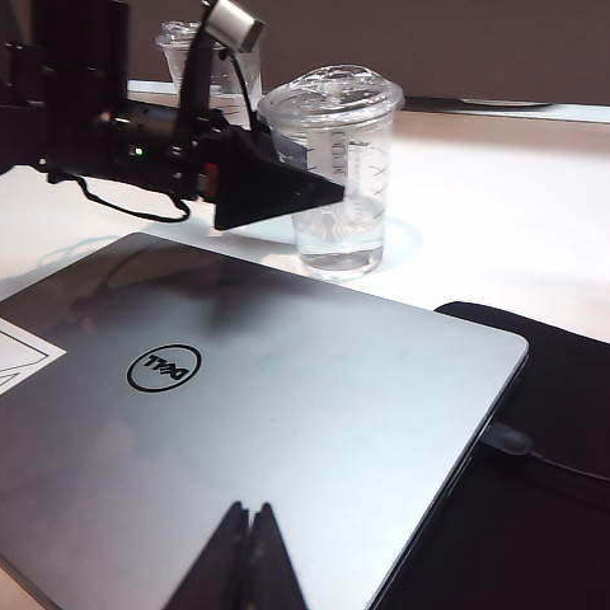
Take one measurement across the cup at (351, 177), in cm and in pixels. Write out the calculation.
Real size ≈ 14.0 cm
Edges: (321, 69), (376, 266)
Apparent size = sqrt((376 - 321)^2 + (266 - 69)^2) = 205 px
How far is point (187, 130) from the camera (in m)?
0.344
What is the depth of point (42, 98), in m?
0.337
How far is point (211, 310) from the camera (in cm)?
35.4
